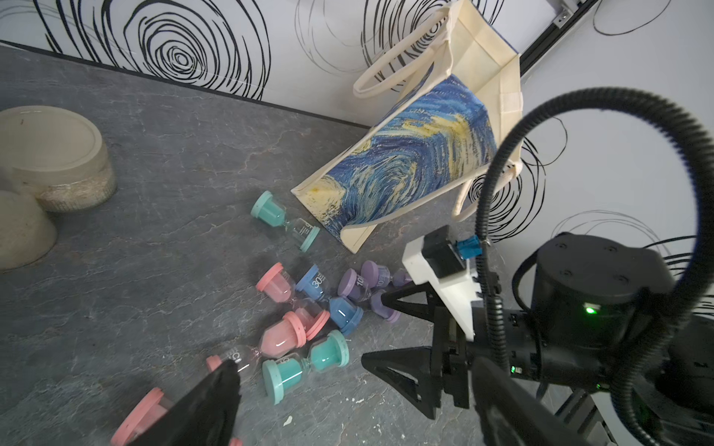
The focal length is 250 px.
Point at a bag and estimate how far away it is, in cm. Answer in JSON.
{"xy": [430, 147], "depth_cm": 33.6}
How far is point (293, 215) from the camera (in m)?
0.431
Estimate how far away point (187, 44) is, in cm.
43.6
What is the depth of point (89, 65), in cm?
37.8
